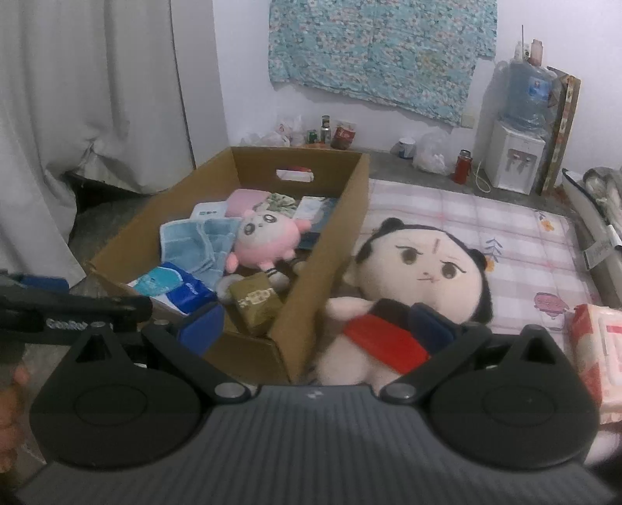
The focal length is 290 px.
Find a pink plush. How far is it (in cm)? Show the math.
Pixel: (268, 237)
Endpoints: (236, 238), (294, 253)
Apparent size = √((294 - 236)² + (253 - 238)²) = 60 px
Physical size ≈ 9.5 cm
Distance from the camera = focal length · physical size / apparent size = 290 · 9.5 / 60 = 45.9 cm
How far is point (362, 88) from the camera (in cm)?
145.8
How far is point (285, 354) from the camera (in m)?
0.258
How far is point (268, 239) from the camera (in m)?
0.441
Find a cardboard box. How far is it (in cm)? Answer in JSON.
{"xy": [277, 358], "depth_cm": 25.4}
